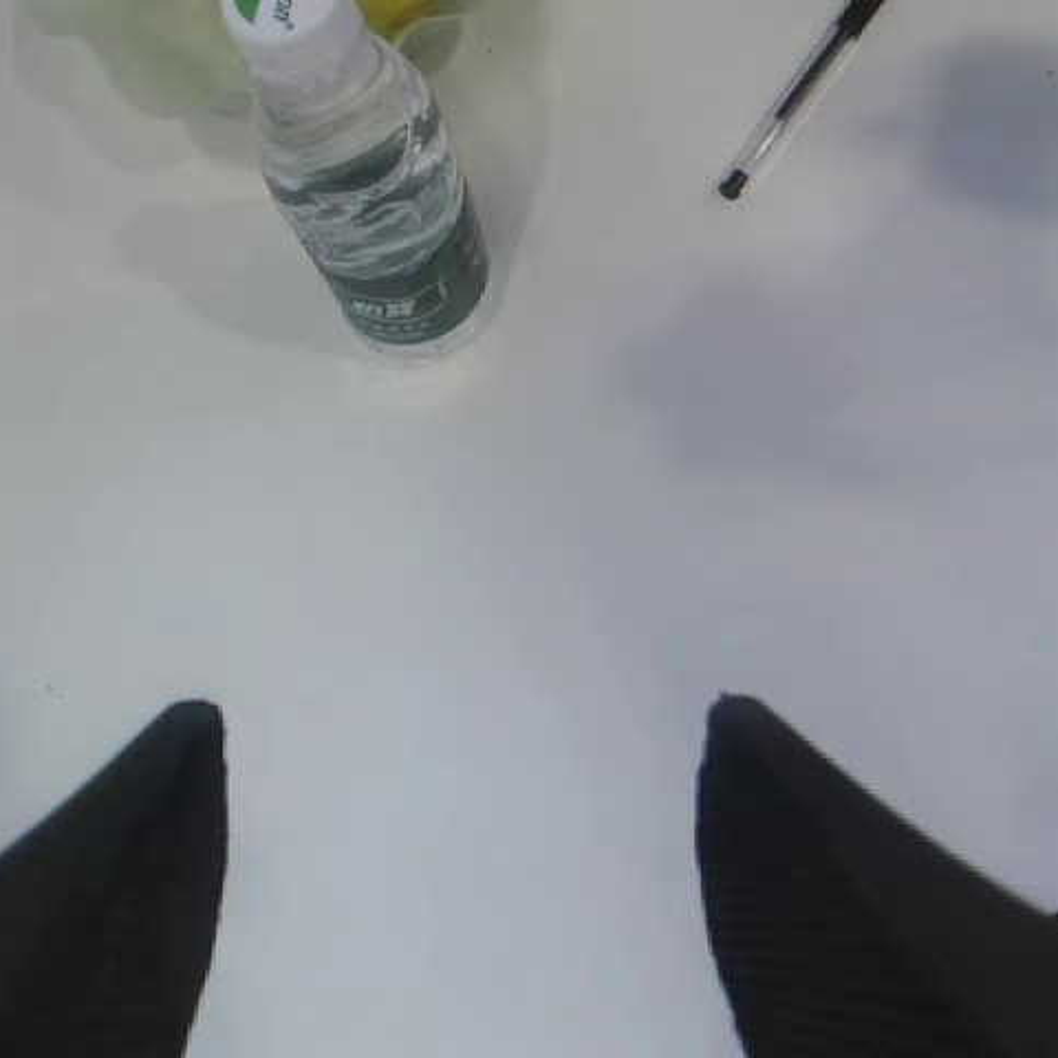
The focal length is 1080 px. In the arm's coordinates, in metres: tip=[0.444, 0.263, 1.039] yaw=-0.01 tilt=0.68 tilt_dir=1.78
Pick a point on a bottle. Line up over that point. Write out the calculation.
Bottle: pixel (375, 186)
Spot straight below the gripper: (585, 806)
Error right in the image ≈ -0.049 m
Error up in the image ≈ 0.171 m
Image right, in the arm's axes = (cos(yaw), sin(yaw)) = (cos(-0.01), sin(-0.01)) = (1.000, -0.010)
Image up, in the arm's axes = (-sin(yaw), cos(yaw)) = (0.010, 1.000)
Move = error right × image right + error up × image up = -0.049 × (1.000, -0.010) + 0.171 × (0.010, 1.000) = (-0.047, 0.171) m
New position = tip + move = (0.444, 0.263) + (-0.047, 0.171) = (0.397, 0.434) m
Length of the move = √((-0.047)² + 0.171²) = 0.177 m
Lined up already (within 0.02 m)? 0.177 ≥ 0.02, so no
